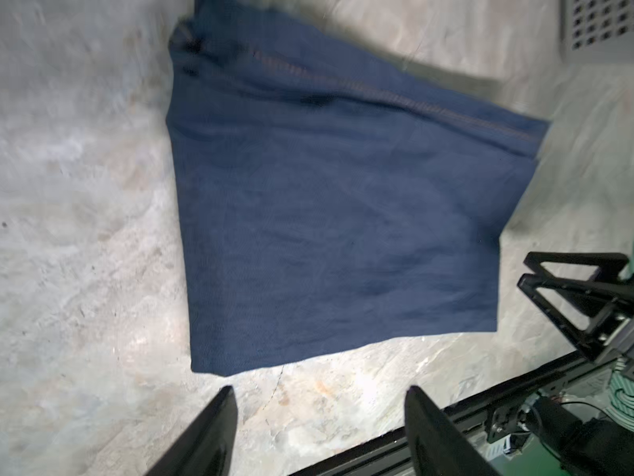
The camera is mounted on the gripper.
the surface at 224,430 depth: 79mm
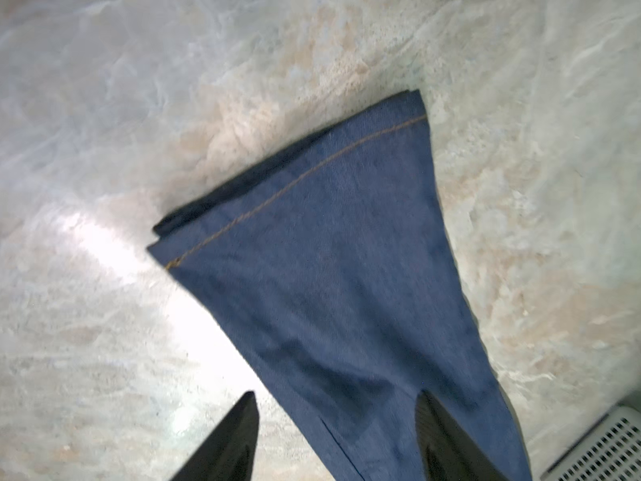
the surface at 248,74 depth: 136mm
